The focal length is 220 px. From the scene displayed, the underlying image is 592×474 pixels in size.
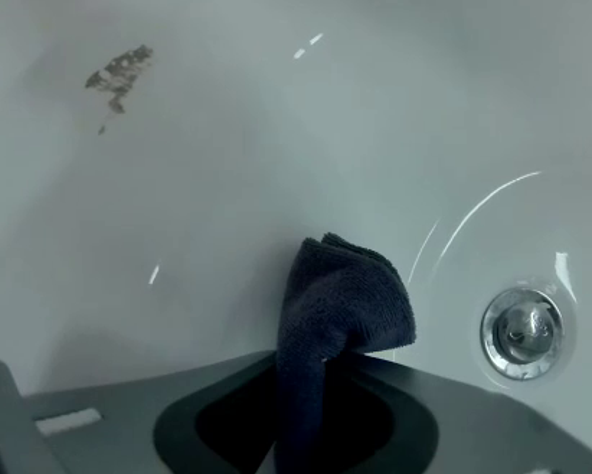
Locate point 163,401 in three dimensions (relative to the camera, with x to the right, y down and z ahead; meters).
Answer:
(-0.040, 0.048, 0.050)

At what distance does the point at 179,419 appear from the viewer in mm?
43

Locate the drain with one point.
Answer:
[522,330]

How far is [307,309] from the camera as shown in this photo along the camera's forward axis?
0.087 metres

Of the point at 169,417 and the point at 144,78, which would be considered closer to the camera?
the point at 169,417

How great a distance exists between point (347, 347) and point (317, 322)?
2.2cm

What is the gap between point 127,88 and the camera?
83mm

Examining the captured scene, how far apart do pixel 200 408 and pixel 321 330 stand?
2.00 inches

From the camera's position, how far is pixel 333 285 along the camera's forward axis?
90 mm

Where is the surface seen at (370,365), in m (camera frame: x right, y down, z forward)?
(0.029, 0.051, 0.076)

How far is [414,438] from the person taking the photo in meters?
0.038

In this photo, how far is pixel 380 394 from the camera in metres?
0.057

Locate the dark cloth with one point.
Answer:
[343, 291]

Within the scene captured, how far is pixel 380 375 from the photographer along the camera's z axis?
6.6 cm

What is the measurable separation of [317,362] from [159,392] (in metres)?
0.058

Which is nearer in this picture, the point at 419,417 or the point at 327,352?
the point at 419,417

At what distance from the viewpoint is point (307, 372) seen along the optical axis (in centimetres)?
7.8
